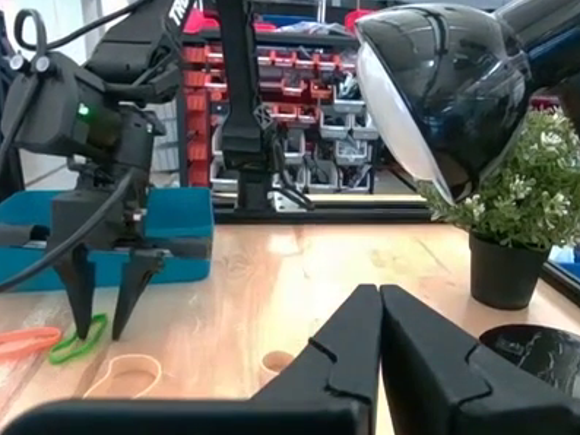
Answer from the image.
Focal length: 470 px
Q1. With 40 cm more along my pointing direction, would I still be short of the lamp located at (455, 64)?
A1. no

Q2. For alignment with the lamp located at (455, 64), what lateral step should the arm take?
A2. Roughly 6 cm to the right.

